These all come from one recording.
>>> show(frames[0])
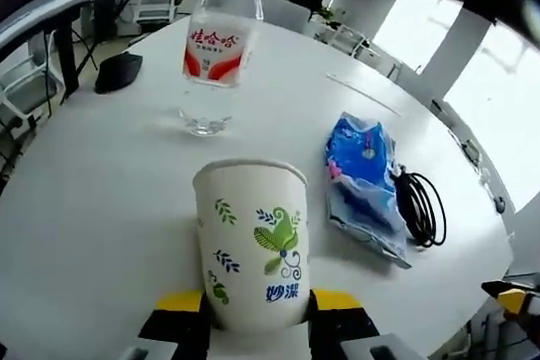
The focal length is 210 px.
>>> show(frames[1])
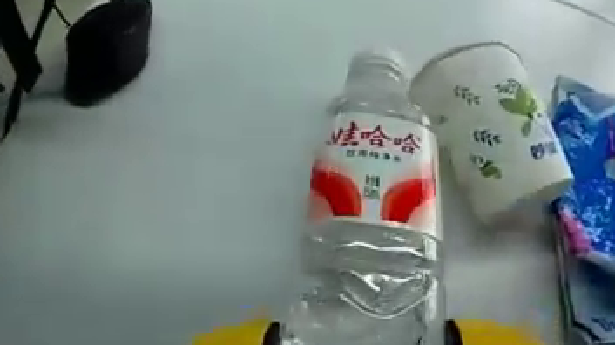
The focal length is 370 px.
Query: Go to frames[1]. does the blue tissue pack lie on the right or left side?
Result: right
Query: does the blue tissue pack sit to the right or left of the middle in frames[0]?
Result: right
